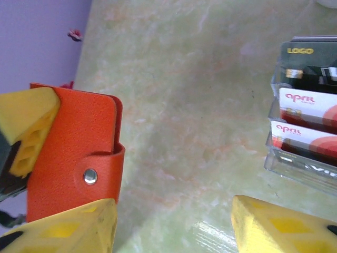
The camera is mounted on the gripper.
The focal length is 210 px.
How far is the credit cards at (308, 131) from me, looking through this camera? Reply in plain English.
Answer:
From the viewpoint of this photo, the credit cards at (308, 131) is 6.6 inches away.
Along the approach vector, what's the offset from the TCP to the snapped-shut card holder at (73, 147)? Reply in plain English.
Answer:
The along-axis distance from the fingertips to the snapped-shut card holder at (73, 147) works out to 2.0 inches.
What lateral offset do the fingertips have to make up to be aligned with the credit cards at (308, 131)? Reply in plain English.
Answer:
The left/right gap between the gripper fingers and the credit cards at (308, 131) measures 4.4 inches right.
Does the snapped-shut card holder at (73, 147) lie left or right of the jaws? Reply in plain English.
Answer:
To reach the snapped-shut card holder at (73, 147), the hand has to go left.
